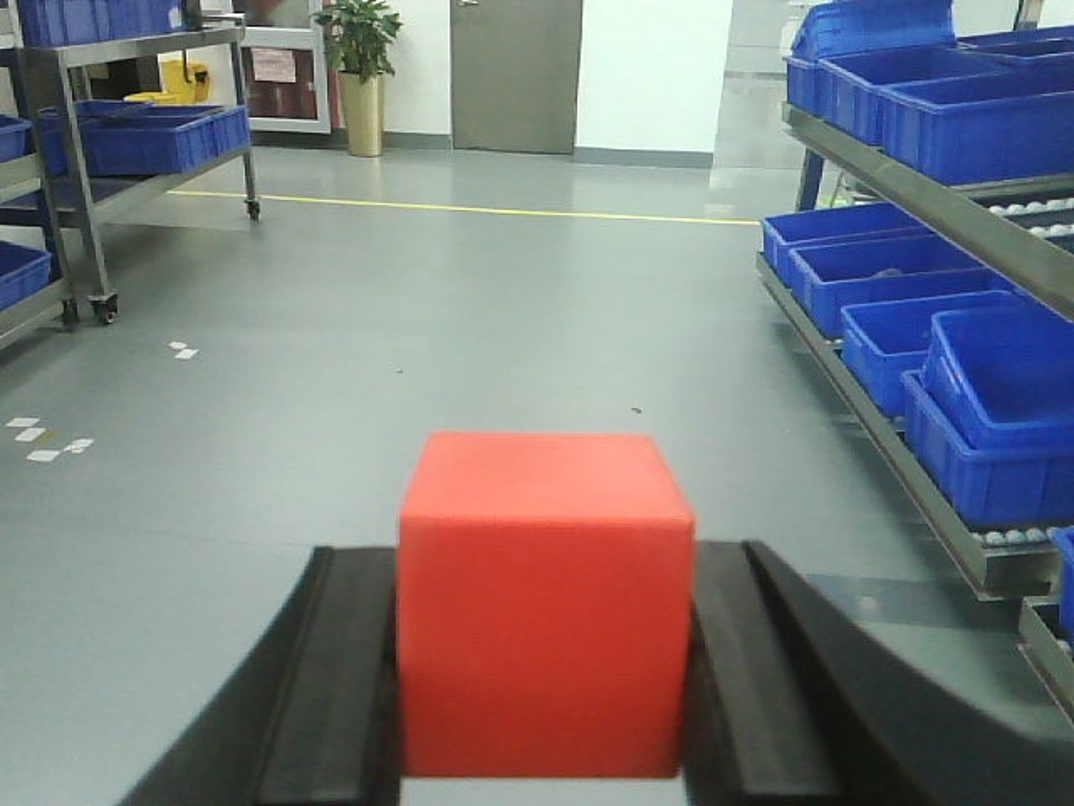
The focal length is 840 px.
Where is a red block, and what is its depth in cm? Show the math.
Pixel: (546, 544)
Endpoints: (398, 604), (688, 608)
Apparent size = √((688 − 398)² + (608 − 604)²) = 290 px
Actual size ≈ 3.3 cm
Distance from the camera = focal length × actual size ÷ apparent size = 840 × 3.3 ÷ 290 = 9.6 cm
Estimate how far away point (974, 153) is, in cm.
164.4
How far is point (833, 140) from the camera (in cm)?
227.0
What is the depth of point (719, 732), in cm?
10.5
